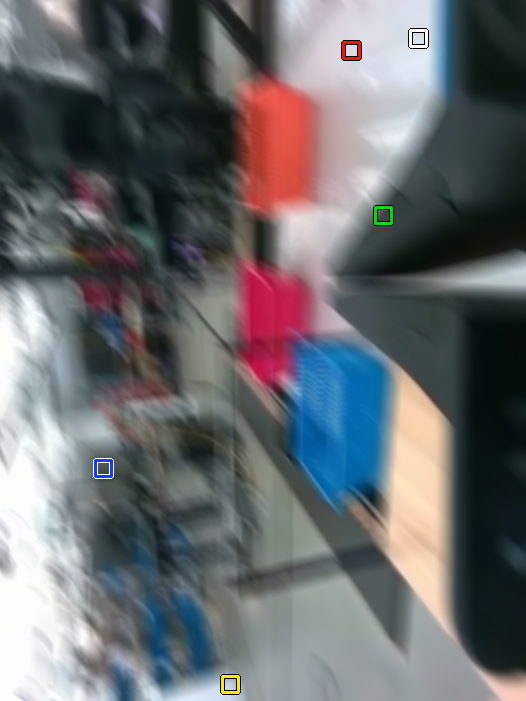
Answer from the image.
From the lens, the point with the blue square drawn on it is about 154.0 inches away.
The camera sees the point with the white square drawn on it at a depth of 12.3 inches.
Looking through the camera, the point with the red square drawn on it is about 15.1 inches away.
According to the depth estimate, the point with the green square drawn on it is 3.0 inches from the camera.
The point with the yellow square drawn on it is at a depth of 145.4 inches.
